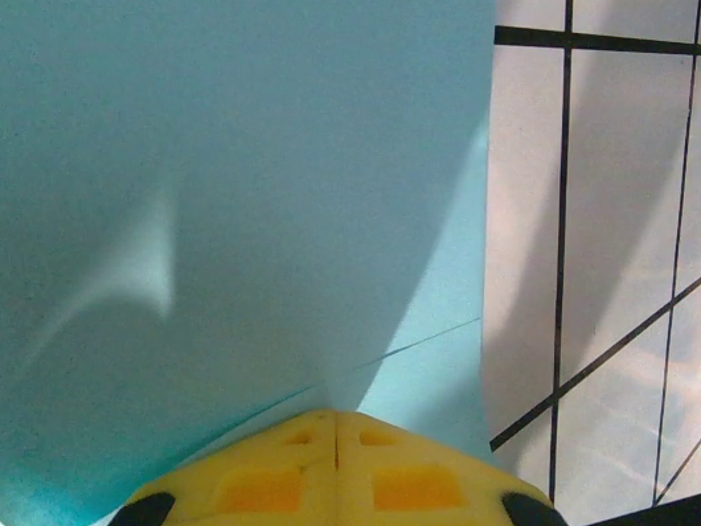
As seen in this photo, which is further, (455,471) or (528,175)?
(528,175)

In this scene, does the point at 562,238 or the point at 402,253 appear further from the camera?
the point at 562,238

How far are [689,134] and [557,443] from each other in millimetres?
133

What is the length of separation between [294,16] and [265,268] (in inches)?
1.50

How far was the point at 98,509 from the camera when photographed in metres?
0.069

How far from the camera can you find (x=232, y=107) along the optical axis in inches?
2.83

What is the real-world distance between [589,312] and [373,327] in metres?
0.099

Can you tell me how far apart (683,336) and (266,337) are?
0.232 m

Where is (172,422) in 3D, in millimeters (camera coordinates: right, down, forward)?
(-25, 23, 74)

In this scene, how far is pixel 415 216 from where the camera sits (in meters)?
0.102

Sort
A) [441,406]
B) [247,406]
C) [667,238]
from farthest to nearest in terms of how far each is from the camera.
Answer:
[667,238] → [441,406] → [247,406]

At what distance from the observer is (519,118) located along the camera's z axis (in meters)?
0.123

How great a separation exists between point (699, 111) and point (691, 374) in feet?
0.422

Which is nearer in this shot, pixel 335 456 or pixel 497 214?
pixel 335 456

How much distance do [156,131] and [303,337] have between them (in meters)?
0.041

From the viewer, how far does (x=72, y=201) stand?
2.35 inches

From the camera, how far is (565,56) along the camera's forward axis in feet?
0.439

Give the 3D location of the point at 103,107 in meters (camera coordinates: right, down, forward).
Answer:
(-0.029, -0.019, 0.060)

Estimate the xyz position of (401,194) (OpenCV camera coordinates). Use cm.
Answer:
(0.9, -1.3, 9.8)

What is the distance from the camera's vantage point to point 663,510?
0.121 metres

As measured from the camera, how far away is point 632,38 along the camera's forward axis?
0.521 ft

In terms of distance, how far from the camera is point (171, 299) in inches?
2.77

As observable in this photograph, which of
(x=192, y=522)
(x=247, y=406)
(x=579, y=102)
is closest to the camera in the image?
(x=192, y=522)
